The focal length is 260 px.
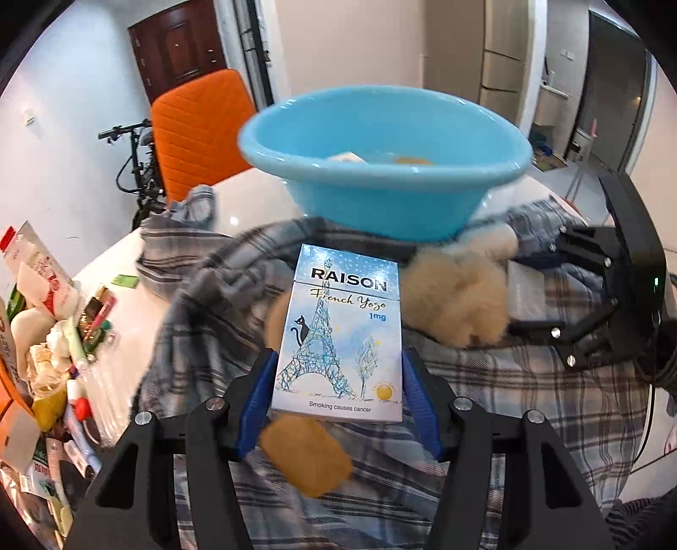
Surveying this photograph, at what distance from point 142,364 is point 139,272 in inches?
4.30

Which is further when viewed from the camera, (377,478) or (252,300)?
(252,300)

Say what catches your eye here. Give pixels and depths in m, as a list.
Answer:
- pale blue cigarette pack [339, 330]: 0.117 m
- orange chair [199, 127]: 0.690 m
- blue basin [381, 203]: 0.191 m

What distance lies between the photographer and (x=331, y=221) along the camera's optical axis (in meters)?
0.228

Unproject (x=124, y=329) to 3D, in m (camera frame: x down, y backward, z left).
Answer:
(0.052, -0.232, 0.258)

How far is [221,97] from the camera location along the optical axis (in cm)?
65.5

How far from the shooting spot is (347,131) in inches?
13.51

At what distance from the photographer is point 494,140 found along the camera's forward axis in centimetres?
22.5

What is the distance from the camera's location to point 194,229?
0.752 ft

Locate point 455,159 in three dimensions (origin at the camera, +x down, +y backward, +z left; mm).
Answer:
(-178, -308, -165)

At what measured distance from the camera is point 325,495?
13.7 centimetres

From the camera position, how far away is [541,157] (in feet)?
6.022

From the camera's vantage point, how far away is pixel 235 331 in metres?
0.218

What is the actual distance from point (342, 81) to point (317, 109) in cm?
127.8

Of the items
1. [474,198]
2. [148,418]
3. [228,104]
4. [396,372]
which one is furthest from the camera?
[228,104]

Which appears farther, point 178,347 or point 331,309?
point 178,347

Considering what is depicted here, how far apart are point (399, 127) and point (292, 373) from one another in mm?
382

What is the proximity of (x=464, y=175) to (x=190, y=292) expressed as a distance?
20.9cm
